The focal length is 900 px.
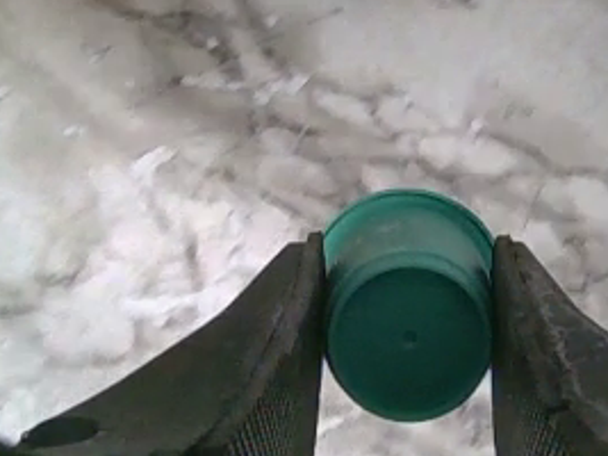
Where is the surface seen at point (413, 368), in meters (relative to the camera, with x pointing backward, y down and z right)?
(-0.133, 0.020, 0.016)

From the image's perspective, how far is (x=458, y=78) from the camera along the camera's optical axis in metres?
0.319

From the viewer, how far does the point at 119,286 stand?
0.339m

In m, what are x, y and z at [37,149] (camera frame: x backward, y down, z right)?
(-0.349, -0.030, -0.099)

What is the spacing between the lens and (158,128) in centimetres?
34.1

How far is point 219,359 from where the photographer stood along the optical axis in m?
0.105

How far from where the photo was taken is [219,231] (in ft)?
1.092

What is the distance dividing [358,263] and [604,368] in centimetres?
4.8

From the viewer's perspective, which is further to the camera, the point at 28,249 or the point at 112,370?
the point at 28,249

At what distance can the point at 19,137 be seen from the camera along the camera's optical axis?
35.1 centimetres

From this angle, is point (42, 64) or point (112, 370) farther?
point (42, 64)

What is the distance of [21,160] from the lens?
35.0 cm

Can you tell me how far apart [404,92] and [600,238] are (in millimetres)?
88

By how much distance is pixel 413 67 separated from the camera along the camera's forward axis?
0.323 m

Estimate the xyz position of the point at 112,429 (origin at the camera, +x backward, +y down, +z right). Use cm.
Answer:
(-8.5, 1.8, -1.7)

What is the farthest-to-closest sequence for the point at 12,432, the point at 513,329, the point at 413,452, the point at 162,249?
1. the point at 162,249
2. the point at 413,452
3. the point at 513,329
4. the point at 12,432

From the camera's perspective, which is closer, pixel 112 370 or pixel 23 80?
pixel 112 370

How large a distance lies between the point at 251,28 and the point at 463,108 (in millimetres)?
85

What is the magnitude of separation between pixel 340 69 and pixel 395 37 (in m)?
0.023

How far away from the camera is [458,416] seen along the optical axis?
0.311 metres

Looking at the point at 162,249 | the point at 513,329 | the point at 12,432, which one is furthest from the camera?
the point at 162,249

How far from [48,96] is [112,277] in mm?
73

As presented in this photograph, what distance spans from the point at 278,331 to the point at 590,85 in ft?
0.762
